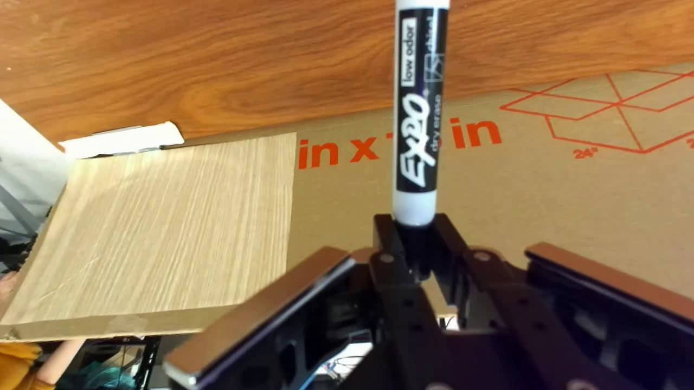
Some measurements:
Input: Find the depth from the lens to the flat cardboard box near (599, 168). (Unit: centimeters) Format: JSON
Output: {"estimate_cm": 26.5}
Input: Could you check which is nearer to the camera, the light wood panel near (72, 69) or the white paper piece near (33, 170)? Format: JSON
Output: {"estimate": "light wood panel"}
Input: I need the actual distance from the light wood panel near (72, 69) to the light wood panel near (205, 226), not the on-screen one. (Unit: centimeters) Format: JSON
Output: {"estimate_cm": 15.4}
